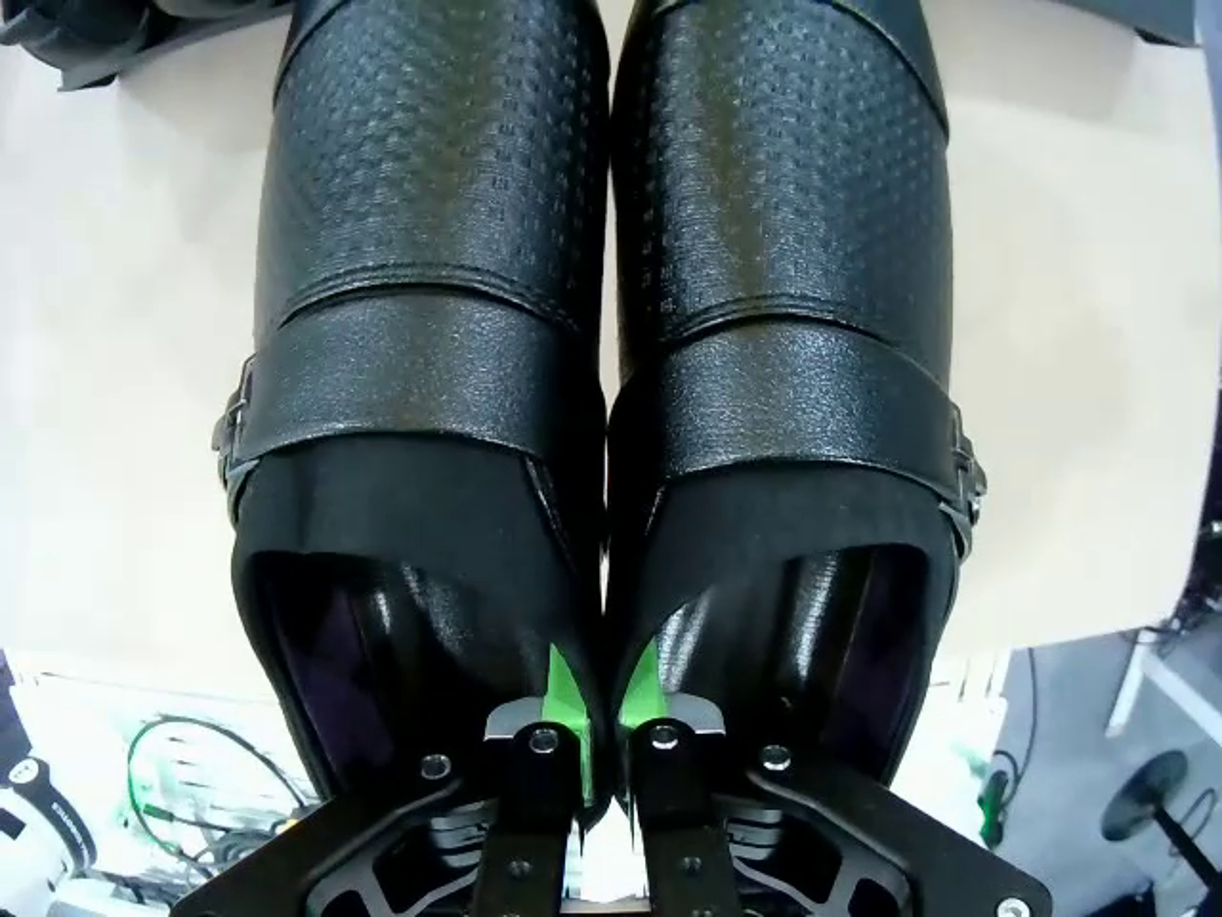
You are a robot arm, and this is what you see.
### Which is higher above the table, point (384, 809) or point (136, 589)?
Point (384, 809) is higher.

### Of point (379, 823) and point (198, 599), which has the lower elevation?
Point (198, 599) is lower.

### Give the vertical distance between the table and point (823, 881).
It's 274 millimetres up.

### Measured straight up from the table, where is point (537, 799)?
It's 266 millimetres up.

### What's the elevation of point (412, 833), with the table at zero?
It's 268 millimetres up.

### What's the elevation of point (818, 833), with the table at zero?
It's 272 millimetres up.

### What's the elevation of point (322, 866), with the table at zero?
It's 282 millimetres up.

